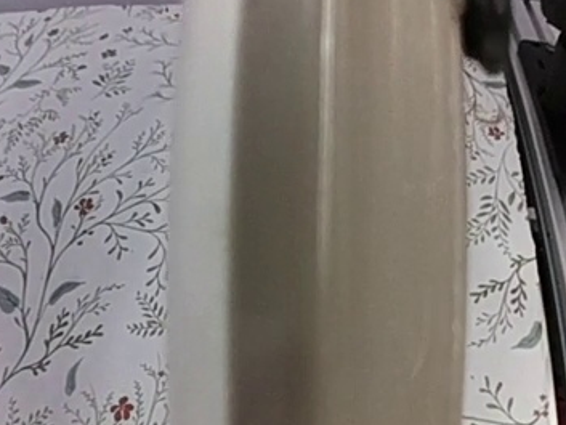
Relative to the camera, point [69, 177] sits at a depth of 41cm.
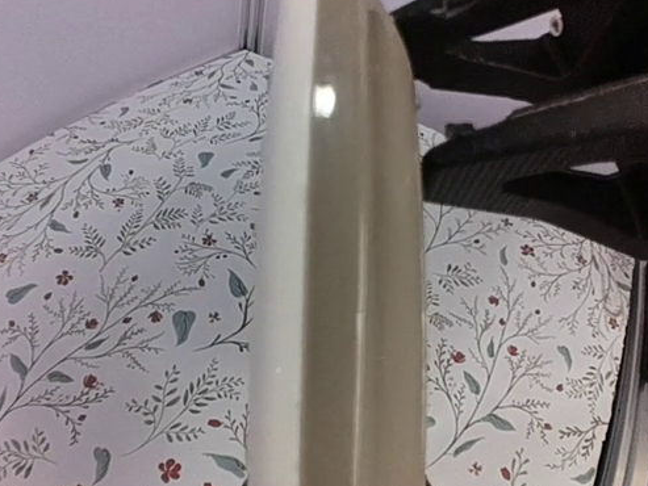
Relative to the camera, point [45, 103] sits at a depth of 49cm.
